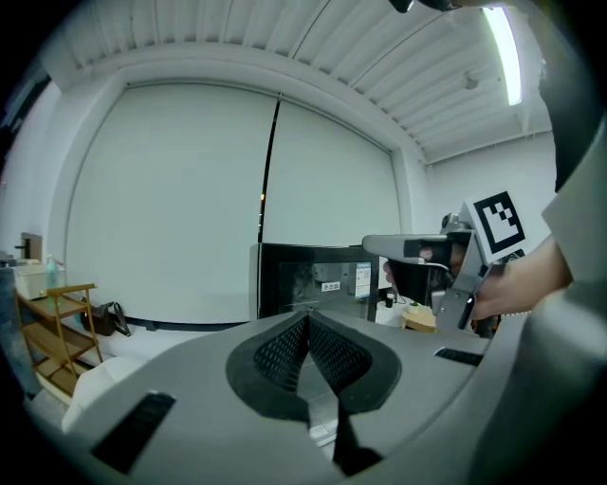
The camera sees pixel <374, 197> at a depth of 5.0 feet.
Relative to the camera, pixel <438, 242> sits at a depth of 0.4 feet.
In this image, the depth of pixel <219, 164> is roughly 2.8 feet.
The real-world distance between pixel <298, 152> and pixel <438, 242> is approximately 4.3 feet.
The vector from pixel <219, 164> to pixel <404, 135> has a length of 8.3 feet.
The camera's distance to pixel <382, 149> is greater than its distance to pixel <298, 152> by 1.9 feet.
The z-distance from the camera to pixel <424, 230> is 5.7 feet.
The distance separating pixel <374, 197> and pixel <382, 149> is roughly 3.0 feet.
